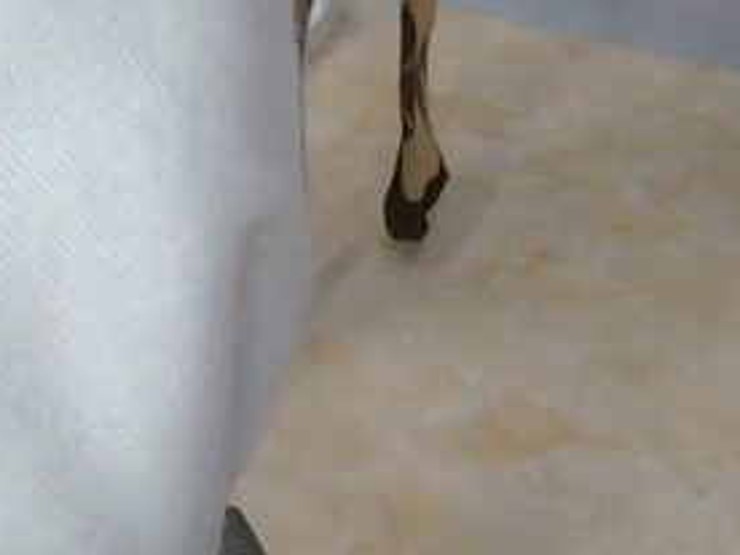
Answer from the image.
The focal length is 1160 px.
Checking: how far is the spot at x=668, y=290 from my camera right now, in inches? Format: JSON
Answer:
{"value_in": 20.2}
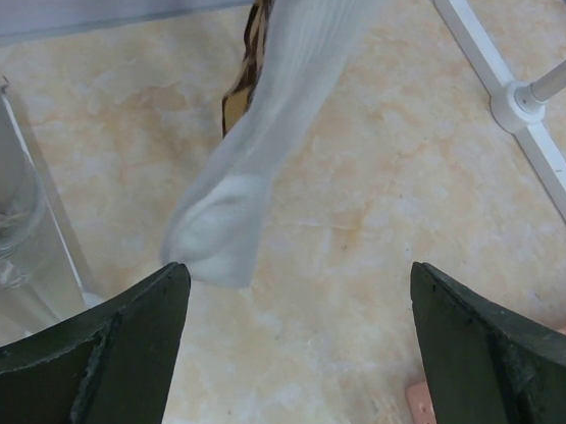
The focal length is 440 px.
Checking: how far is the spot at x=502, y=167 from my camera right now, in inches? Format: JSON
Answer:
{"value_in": 19.4}
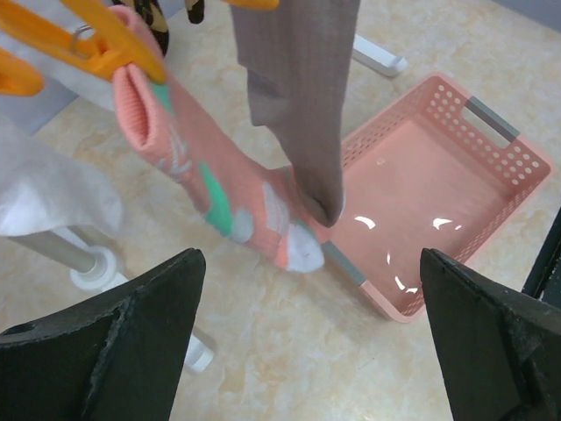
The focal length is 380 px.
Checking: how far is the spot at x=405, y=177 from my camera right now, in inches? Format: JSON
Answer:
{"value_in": 21.2}
